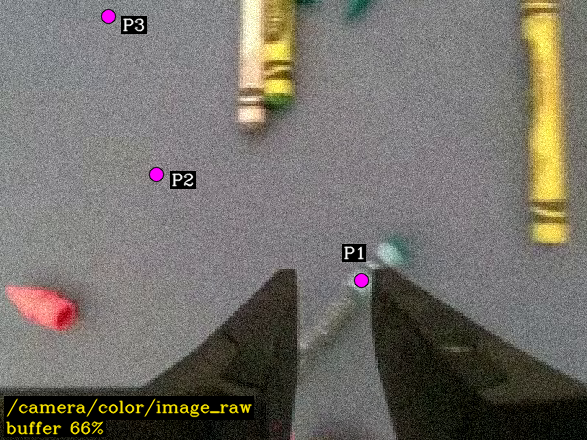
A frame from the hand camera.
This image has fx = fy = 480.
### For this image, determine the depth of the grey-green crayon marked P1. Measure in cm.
15.5 cm

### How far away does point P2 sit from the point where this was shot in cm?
17.4 cm

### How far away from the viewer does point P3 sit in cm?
18.0 cm

